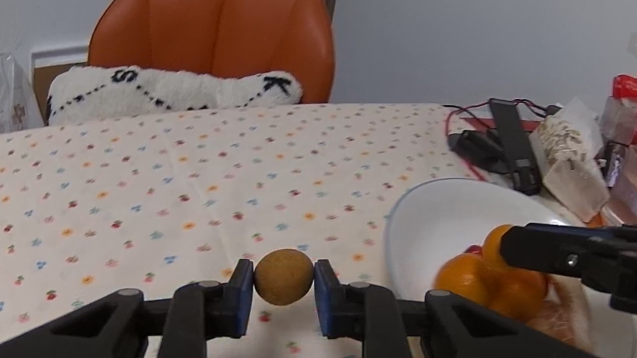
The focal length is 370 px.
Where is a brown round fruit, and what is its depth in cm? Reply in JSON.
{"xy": [283, 277], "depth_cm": 14.4}
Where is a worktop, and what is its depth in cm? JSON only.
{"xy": [92, 197], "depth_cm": 25.9}
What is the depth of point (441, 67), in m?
1.10
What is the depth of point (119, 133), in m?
0.34
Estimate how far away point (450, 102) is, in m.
1.10
